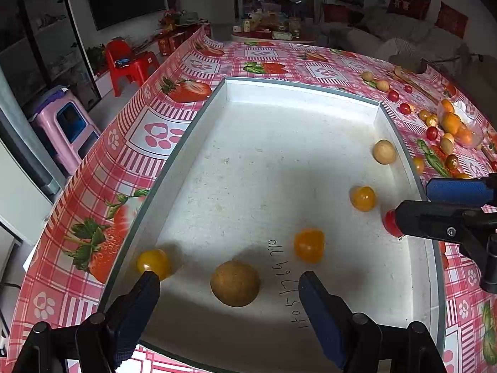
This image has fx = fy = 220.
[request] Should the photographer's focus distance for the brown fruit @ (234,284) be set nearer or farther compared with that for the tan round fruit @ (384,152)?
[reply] Nearer
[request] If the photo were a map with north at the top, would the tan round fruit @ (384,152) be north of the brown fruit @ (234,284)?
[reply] Yes
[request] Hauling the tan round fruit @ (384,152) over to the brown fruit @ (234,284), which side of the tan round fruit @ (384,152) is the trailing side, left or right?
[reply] Right
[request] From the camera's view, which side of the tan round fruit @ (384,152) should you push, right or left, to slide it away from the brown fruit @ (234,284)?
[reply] Left
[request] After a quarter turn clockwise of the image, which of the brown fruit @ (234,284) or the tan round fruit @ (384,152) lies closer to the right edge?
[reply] The tan round fruit
